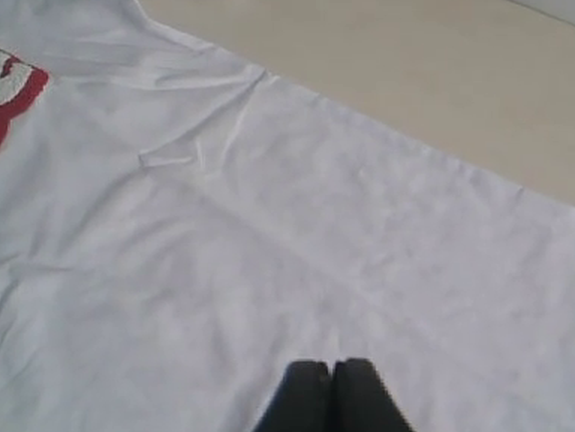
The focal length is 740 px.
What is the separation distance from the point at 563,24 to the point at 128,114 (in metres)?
0.32

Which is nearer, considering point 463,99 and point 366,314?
point 366,314

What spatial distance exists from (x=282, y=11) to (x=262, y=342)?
26.2cm

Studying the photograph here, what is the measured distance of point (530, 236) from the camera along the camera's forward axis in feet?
1.41

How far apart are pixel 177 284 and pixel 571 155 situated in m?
0.26

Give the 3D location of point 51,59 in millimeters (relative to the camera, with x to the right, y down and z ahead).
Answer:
(-159, -106, 511)

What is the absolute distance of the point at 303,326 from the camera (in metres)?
0.40

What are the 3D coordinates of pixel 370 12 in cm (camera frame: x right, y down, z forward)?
(6.1, -14.9, 54.0)

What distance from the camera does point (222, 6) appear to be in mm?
544

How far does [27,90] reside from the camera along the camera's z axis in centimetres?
49.3

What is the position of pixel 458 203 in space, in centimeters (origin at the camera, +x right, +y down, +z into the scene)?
(10.4, -0.8, 44.4)

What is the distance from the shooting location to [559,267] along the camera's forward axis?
41.8 centimetres

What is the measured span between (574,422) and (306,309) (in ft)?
0.49

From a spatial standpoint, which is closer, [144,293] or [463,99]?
[144,293]

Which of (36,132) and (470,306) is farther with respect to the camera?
(36,132)

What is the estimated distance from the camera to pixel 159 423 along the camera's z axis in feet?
1.23

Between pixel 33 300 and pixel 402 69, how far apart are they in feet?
0.92

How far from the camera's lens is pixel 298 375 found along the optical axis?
11.0 centimetres

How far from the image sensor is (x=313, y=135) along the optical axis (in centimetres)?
47.5

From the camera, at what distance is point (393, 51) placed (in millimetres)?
517

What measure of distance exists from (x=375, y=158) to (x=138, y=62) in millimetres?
178
